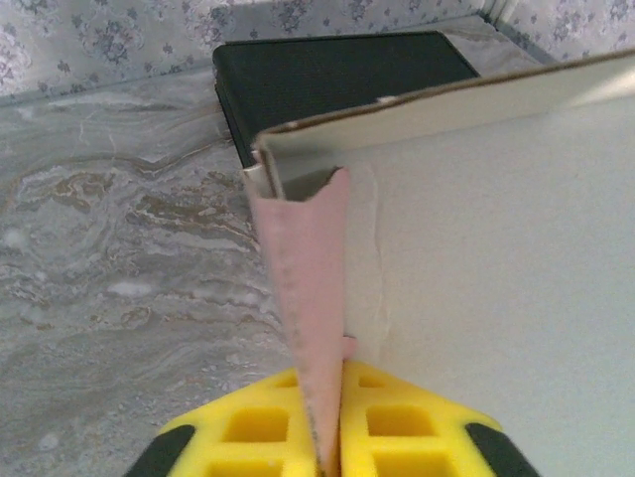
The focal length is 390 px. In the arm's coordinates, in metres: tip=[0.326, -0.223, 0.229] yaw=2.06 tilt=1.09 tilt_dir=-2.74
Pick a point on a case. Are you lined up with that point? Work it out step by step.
Case: at (337, 75)
Where the gripper would land if lowered vertically: (277, 473)
Error right in the picture ≈ 0.034 m
Error up in the picture ≈ 0.357 m
Picture right, in the arm's axes = (cos(yaw), sin(yaw)) = (cos(2.06), sin(2.06)) = (-0.470, 0.883)
Picture up, in the arm's axes = (-sin(yaw), cos(yaw)) = (-0.883, -0.470)
Move = error right × picture right + error up × picture up = 0.034 × (-0.470, 0.883) + 0.357 × (-0.883, -0.470) = (-0.331, -0.138) m
Goal = tip + move = (0.326, -0.223) + (-0.331, -0.138) = (-0.005, -0.361) m
Distance to move = √((-0.331)² + (-0.138)²) = 0.359 m
Lined up (within 0.02 m)? 0.359 ≥ 0.02, so no
